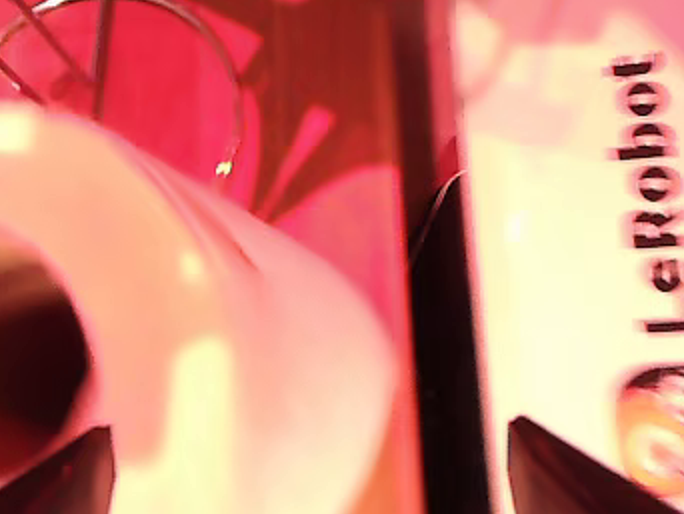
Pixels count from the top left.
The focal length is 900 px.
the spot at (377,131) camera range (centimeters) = 38.3
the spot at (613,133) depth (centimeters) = 37.1
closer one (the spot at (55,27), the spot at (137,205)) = spot at (137,205)
